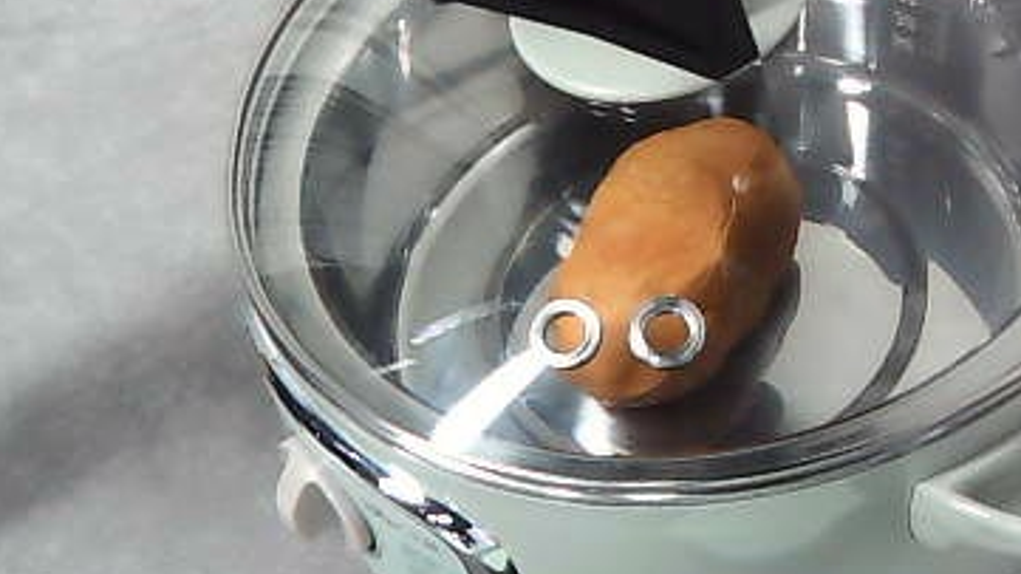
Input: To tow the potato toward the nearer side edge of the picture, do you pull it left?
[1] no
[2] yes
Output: 1
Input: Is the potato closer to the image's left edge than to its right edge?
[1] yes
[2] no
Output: 2
